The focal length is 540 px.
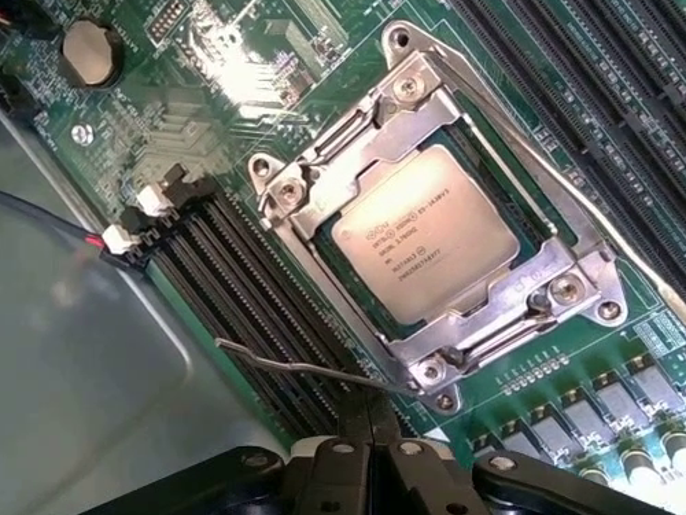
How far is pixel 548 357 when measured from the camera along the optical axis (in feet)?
0.531

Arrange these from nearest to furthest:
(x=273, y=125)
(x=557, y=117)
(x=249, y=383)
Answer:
(x=557, y=117)
(x=273, y=125)
(x=249, y=383)

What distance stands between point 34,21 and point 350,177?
11.9 centimetres

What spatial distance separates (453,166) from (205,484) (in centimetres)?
10.1

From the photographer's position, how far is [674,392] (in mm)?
150

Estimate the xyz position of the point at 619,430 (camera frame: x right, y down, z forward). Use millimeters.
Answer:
(81, 51, 160)

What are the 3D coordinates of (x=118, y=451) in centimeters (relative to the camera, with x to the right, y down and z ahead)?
(-6.5, 5.6, 15.1)

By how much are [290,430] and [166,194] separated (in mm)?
95

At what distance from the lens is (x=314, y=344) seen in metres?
0.183

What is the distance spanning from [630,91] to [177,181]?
126mm

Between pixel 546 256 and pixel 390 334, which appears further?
pixel 390 334

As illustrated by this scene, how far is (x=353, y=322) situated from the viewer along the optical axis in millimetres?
175

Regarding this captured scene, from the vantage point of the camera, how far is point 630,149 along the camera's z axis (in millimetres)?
137

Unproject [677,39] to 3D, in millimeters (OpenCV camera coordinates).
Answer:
(80, -52, 131)

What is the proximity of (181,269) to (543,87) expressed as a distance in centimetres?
12.8

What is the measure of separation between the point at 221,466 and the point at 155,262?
107mm

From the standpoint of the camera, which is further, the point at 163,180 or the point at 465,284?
the point at 163,180

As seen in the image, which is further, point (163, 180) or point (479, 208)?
point (163, 180)

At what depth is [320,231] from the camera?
0.553 ft

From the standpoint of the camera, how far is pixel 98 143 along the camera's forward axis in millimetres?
190

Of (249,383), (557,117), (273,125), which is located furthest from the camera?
(249,383)

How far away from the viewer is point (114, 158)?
189 mm

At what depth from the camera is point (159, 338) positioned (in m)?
0.189
